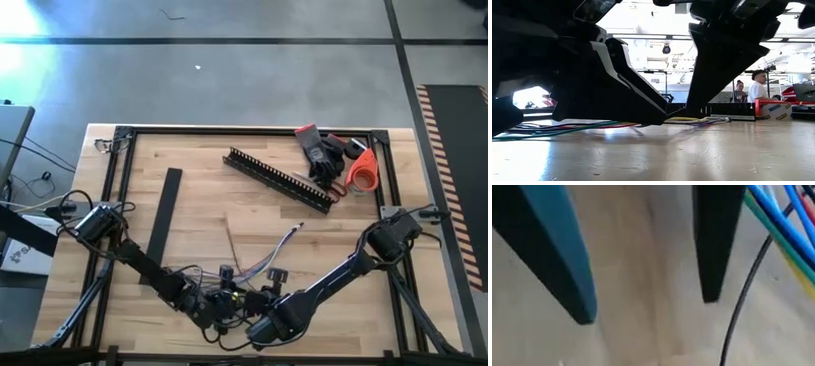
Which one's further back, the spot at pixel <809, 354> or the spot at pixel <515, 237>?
the spot at pixel <809, 354>
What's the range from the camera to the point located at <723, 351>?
14.2 cm
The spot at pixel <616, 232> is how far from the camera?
14.1 cm
